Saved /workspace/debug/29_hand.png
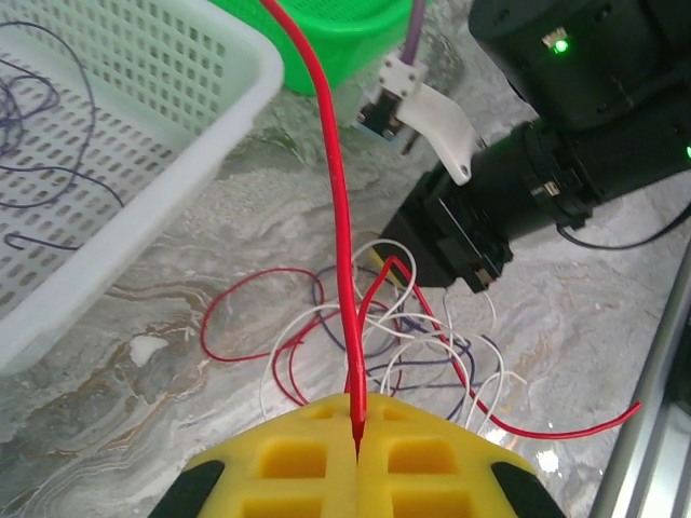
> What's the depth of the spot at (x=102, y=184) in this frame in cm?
28.8cm
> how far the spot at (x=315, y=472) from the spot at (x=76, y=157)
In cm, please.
32.2cm
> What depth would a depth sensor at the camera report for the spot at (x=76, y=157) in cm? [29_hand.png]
30.3cm
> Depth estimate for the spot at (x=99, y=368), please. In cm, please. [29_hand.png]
25.3cm
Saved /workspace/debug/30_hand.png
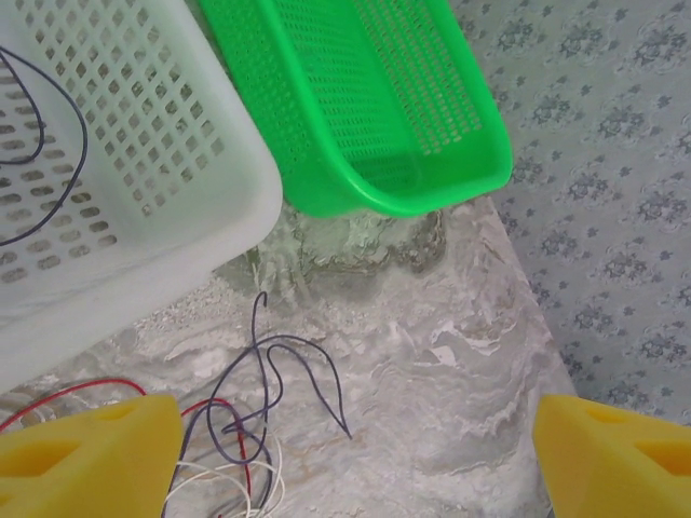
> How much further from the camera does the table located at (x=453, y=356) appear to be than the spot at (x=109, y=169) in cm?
17.2cm
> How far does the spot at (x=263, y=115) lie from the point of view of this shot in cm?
31.7cm
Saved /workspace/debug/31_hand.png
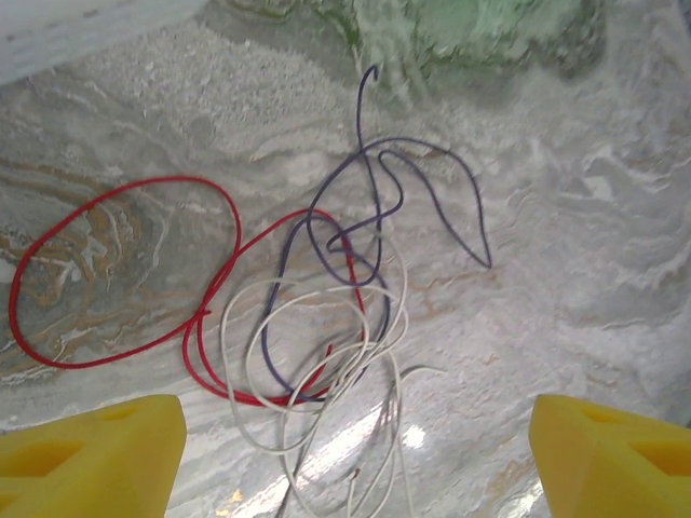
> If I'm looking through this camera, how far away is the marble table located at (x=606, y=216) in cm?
31.3cm
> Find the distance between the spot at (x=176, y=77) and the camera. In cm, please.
18.2cm
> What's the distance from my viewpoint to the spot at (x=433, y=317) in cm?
23.0cm
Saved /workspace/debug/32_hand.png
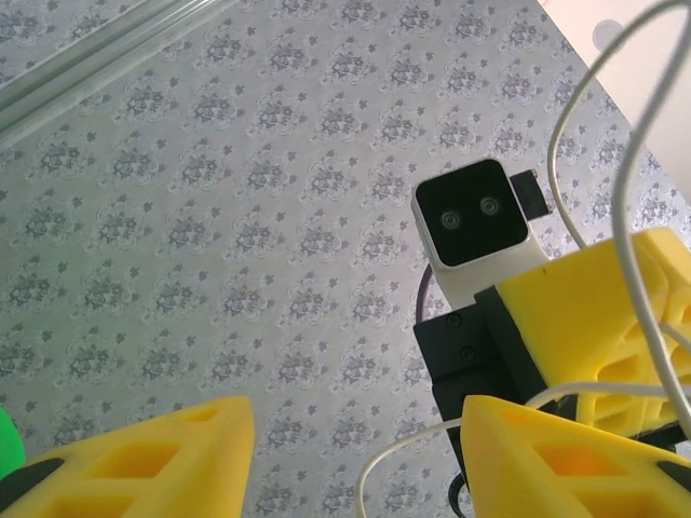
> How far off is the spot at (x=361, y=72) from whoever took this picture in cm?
61.3cm
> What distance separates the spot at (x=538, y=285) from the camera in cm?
10.8cm
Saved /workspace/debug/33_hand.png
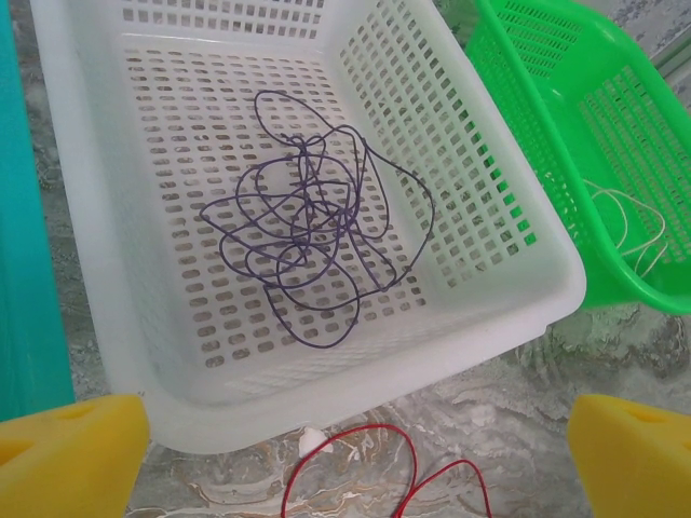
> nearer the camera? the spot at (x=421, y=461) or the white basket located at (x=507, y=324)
the white basket located at (x=507, y=324)
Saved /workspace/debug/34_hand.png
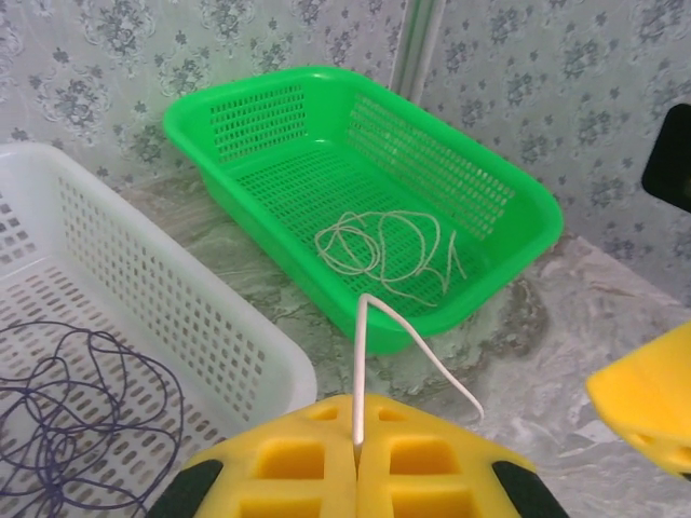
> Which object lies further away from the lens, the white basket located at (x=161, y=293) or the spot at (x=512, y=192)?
the spot at (x=512, y=192)
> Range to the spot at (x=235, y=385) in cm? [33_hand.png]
24.9cm
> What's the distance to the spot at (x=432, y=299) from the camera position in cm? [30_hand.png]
42.7cm
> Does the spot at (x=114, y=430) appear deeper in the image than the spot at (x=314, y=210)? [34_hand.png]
no
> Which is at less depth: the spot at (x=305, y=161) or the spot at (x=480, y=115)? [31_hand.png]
the spot at (x=305, y=161)
